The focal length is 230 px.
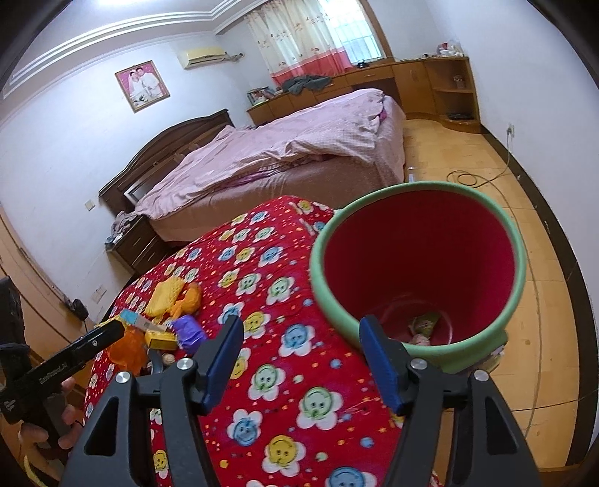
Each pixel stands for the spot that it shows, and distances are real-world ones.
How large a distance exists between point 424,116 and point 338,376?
304.6cm

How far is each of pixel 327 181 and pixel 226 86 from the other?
323.3 cm

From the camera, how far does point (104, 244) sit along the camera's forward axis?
1561mm

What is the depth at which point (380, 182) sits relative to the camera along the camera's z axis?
76.5cm

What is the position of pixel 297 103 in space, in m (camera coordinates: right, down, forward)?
(-0.042, -2.244, 2.729)

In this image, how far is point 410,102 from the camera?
208.9 centimetres

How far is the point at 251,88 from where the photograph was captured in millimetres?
3052

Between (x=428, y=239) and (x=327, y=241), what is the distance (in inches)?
6.73

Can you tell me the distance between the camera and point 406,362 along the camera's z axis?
0.07m

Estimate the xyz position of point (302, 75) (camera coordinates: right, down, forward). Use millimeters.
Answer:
(33, -2680, 2546)

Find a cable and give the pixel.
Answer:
[464, 176]

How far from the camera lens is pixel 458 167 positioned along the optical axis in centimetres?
123.9

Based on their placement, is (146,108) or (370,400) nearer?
(370,400)

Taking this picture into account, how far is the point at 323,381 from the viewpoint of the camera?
0.566 ft

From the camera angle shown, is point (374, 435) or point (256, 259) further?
point (256, 259)

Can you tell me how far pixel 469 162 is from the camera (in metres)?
1.23

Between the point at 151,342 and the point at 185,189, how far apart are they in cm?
147.7

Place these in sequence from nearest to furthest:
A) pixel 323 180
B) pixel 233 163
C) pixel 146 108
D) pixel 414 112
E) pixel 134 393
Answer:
pixel 134 393
pixel 323 180
pixel 233 163
pixel 146 108
pixel 414 112
